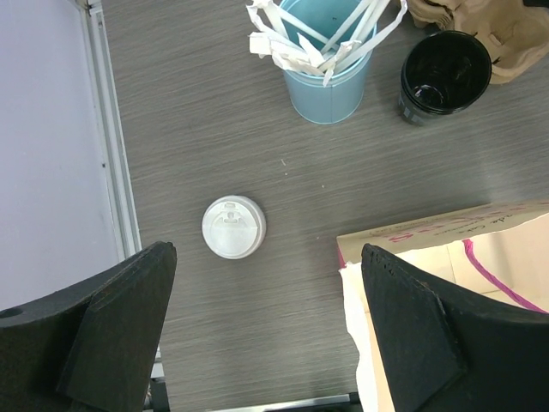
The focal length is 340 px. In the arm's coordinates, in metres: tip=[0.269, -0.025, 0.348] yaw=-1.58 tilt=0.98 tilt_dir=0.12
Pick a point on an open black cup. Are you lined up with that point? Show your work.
Open black cup: pixel (444, 77)
Spot straight below the gripper: (312, 240)
Error right in the picture: about 0.170 m
Error up in the picture: about 0.206 m
Picture right, in the arm's axes = (cos(yaw), sin(yaw)) = (cos(-1.58), sin(-1.58)) = (-0.009, -1.000)
Picture up, in the arm's axes = (-sin(yaw), cos(yaw)) = (1.000, -0.009)
Move = error right * picture right + error up * picture up = 0.170 * (-0.009, -1.000) + 0.206 * (1.000, -0.009) = (0.204, -0.172) m
Goal = tip + move = (0.269, -0.025) + (0.204, -0.172) = (0.473, -0.197) m
Distance to move = sqrt(0.204^2 + (-0.172)^2) = 0.267 m
Lined up (within 0.02 m)? 0.267 >= 0.02, so no
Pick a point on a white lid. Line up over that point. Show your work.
White lid: pixel (233, 227)
Spot straight below the gripper: (312, 240)
Error right in the picture: about -0.107 m
Error up in the picture: about 0.018 m
Picture right, in the arm's axes = (cos(yaw), sin(yaw)) = (cos(-1.58), sin(-1.58)) = (-0.009, -1.000)
Picture up, in the arm's axes = (-sin(yaw), cos(yaw)) = (1.000, -0.009)
Move = error right * picture right + error up * picture up = -0.107 * (-0.009, -1.000) + 0.018 * (1.000, -0.009) = (0.019, 0.107) m
Goal = tip + move = (0.269, -0.025) + (0.019, 0.107) = (0.288, 0.082) m
Distance to move = sqrt(0.019^2 + 0.107^2) = 0.109 m
Already lined up (within 0.02 m)? 0.109 >= 0.02, so no
